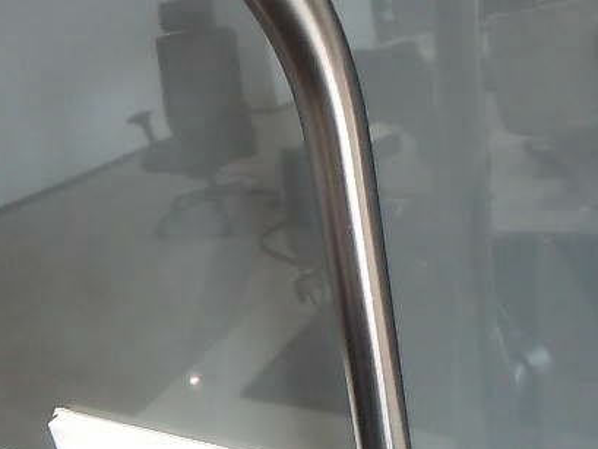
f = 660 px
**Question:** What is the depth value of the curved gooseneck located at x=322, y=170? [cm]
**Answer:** Around 24cm.

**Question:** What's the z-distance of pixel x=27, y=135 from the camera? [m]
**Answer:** About 0.45m from the camera.

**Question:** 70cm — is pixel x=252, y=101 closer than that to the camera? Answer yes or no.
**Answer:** Yes

